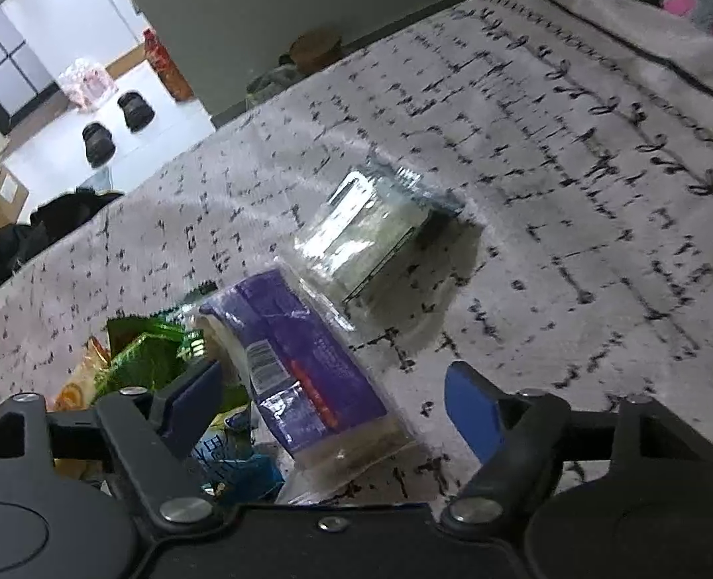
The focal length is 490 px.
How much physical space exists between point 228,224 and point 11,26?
2999mm

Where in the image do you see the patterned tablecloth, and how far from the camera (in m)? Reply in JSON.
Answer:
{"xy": [618, 210], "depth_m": 0.208}

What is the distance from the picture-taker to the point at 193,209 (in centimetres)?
34.2

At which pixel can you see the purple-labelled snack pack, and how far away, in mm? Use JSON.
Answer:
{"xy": [313, 376], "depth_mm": 194}

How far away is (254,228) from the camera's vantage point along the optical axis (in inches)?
11.93

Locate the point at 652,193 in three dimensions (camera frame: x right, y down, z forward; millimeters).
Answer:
(141, -42, 203)

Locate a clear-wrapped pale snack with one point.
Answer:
[373,237]

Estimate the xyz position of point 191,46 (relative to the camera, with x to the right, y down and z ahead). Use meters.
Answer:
(-0.429, -0.628, 1.132)

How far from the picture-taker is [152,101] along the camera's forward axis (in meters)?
1.712

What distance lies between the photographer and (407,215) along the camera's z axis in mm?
229

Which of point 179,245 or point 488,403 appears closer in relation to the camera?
point 488,403

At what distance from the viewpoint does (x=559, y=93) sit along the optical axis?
0.855ft

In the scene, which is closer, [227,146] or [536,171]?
[536,171]

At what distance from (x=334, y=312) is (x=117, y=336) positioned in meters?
0.111

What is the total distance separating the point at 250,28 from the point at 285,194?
1.063 m

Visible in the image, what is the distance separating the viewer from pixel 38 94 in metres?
2.445

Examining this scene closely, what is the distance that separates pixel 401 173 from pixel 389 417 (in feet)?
0.451

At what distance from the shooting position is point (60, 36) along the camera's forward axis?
188.8 centimetres

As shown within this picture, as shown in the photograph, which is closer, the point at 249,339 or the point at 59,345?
the point at 249,339

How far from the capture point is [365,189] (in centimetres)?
24.4
